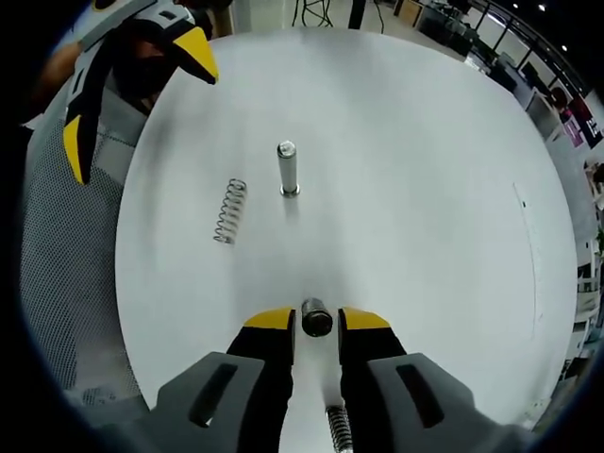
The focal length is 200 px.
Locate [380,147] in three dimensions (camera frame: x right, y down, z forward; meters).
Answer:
(0.072, -0.078, 0.185)

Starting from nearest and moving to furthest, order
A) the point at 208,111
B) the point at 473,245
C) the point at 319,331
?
the point at 319,331, the point at 473,245, the point at 208,111

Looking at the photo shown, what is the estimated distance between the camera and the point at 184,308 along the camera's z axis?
0.131 metres

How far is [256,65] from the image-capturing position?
0.225 m

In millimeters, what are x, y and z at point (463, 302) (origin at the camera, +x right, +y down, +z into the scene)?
(151, 77, 142)

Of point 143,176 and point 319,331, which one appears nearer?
point 319,331

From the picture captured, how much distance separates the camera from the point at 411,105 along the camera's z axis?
214mm

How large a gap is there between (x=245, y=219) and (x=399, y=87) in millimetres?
283

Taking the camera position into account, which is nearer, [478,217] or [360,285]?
[360,285]

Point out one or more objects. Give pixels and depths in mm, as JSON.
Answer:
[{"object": "pin", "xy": [316, 318], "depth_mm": 109}]

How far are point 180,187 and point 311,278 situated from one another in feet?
0.483

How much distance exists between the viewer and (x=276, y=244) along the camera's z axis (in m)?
0.151

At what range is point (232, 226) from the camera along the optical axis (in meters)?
0.153

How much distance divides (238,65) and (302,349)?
372 millimetres

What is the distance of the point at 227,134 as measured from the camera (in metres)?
0.181

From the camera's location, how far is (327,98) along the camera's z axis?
20.3 cm

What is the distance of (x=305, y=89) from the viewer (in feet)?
0.681

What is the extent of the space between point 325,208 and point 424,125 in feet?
0.589
